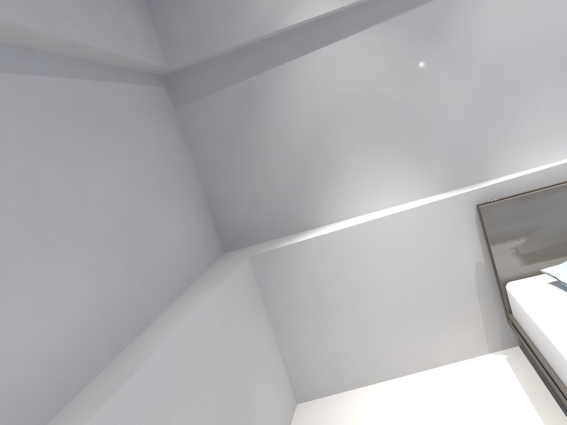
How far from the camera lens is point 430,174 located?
106 inches

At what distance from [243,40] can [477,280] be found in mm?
1794

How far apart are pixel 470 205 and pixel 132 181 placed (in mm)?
1690

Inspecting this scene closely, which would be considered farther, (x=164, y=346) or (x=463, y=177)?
(x=463, y=177)

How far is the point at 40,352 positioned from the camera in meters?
1.37

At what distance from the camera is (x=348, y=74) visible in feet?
8.78

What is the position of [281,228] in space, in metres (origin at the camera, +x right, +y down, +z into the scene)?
(-0.01, 0.09, 2.90)

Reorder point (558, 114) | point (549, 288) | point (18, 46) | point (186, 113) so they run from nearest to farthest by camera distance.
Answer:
point (18, 46) → point (549, 288) → point (558, 114) → point (186, 113)

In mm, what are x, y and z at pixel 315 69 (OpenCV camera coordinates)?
(178, -786, 2696)

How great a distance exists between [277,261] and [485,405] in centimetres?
122

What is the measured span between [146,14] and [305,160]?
1155 millimetres

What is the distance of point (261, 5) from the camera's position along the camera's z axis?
259 centimetres

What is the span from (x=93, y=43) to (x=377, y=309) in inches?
74.3

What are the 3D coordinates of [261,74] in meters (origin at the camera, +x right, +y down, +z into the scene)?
(-0.13, -0.77, 2.75)

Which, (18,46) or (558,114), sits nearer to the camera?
(18,46)

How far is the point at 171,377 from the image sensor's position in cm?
167

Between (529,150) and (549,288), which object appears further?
(529,150)

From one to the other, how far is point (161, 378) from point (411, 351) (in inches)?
61.7

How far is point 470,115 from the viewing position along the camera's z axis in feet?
8.58

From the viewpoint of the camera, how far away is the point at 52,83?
177cm

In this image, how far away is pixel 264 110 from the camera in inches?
110

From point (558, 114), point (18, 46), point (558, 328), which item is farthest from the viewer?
point (558, 114)

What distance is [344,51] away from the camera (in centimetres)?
266
